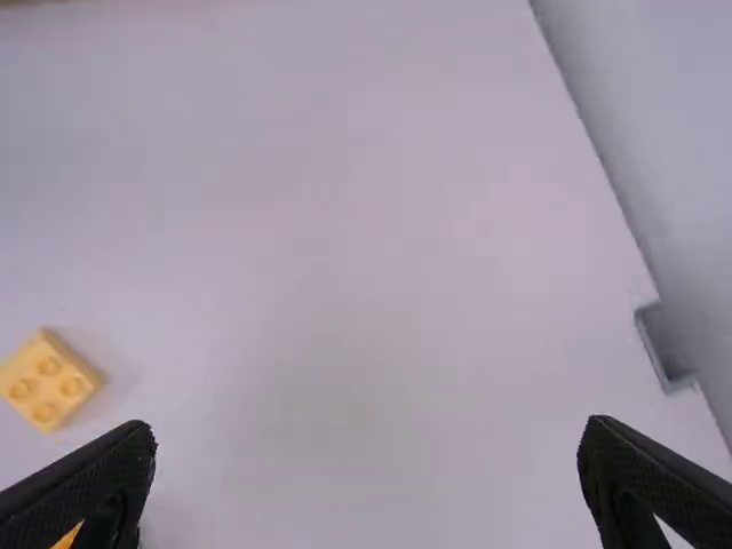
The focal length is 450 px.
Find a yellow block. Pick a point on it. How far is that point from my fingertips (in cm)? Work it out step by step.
Where the fingertips would meet: at (370, 444), depth ≈ 9.5 cm
Yellow block: at (47, 382), depth ≈ 22.5 cm
Ahead = object depth - fingertip depth = 22.5 - 9.5 = 13.0 cm
Right of the fingertips ≈ -16.3 cm
Down from the fingertips ≈ 1.7 cm
Distance = sqrt(ahead^2 + right^2 + down^2) = sqrt(13.0^2 + (-16.3)^2 + 1.7^2) = 20.9 cm
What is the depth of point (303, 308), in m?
0.279
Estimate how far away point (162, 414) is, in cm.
25.1
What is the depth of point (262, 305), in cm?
27.4
